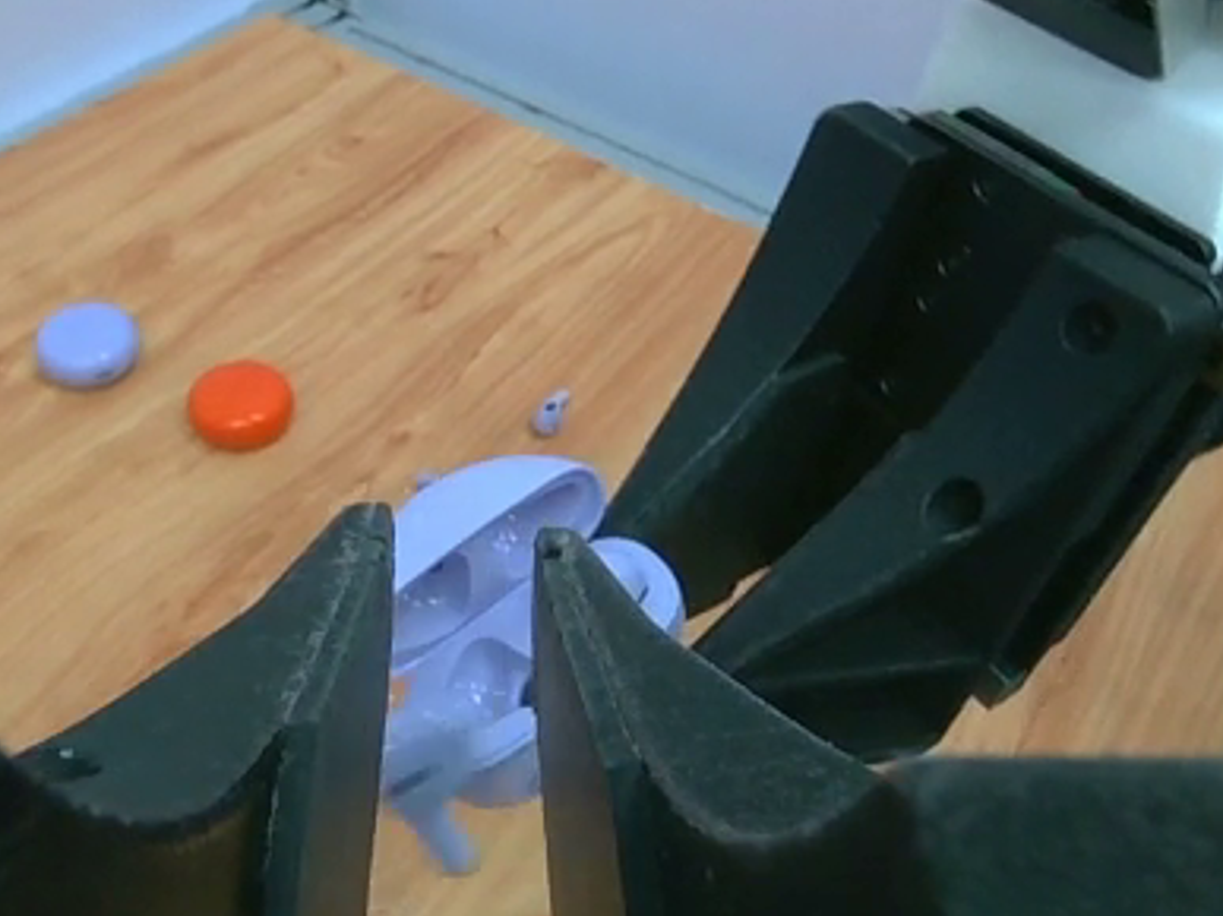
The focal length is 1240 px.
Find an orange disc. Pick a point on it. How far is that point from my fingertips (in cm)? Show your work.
Where the fingertips would meet: at (455, 544), depth ≈ 14.9 cm
Orange disc: at (241, 402), depth ≈ 57.4 cm
Ahead = object depth - fingertip depth = 57.4 - 14.9 = 42.5 cm
Right of the fingertips ≈ -10.1 cm
Down from the fingertips ≈ -1.3 cm
Distance = √(ahead² + right² + down²) = √(42.5² + (-10.1)² + (-1.3)²) = 43.7 cm
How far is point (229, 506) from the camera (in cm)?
55.4
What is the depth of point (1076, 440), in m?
0.177
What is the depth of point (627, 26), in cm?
81.7
